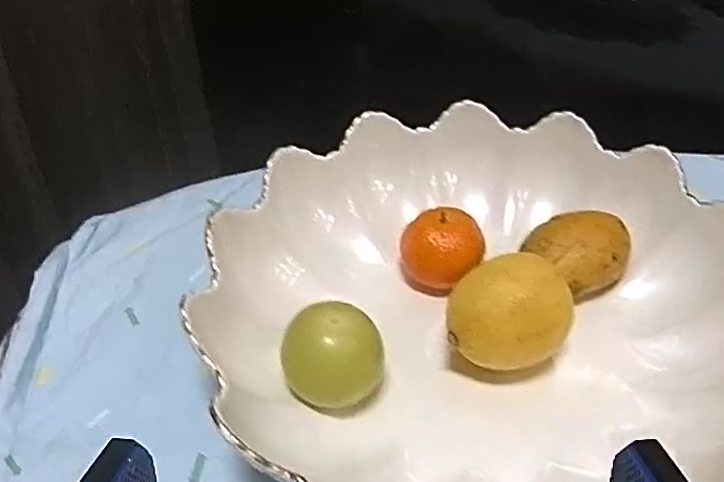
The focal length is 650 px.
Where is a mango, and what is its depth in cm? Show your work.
Location: (577, 253)
Opposite edges: (553, 218), (619, 280)
Size in pixels = sqrt((619 - 553)**2 + (280 - 218)**2) = 91 px
Real size ~ 5.0 cm
Distance from the camera = focal length * real size / size in pixels = 650 * 5.0 / 91 = 35.7 cm
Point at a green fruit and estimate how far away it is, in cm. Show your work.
Location: (331, 354)
Opposite edges: (323, 302), (342, 413)
Size in pixels = sqrt((342 - 323)**2 + (413 - 302)**2) = 113 px
Real size ~ 5.1 cm
Distance from the camera = focal length * real size / size in pixels = 650 * 5.1 / 113 = 29.3 cm
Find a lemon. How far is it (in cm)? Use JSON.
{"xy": [509, 312], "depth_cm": 28.2}
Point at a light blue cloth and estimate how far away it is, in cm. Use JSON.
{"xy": [140, 315], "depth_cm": 35.3}
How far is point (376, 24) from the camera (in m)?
0.58
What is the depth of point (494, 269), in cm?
29.4
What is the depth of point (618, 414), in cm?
29.1
